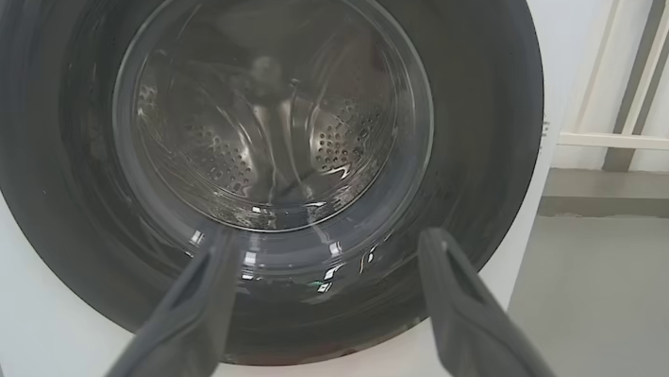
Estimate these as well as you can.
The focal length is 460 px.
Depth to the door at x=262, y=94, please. approx. 17.6 inches
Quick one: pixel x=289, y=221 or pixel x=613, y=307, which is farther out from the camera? pixel x=613, y=307
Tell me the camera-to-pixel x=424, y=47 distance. approx. 15.6 inches
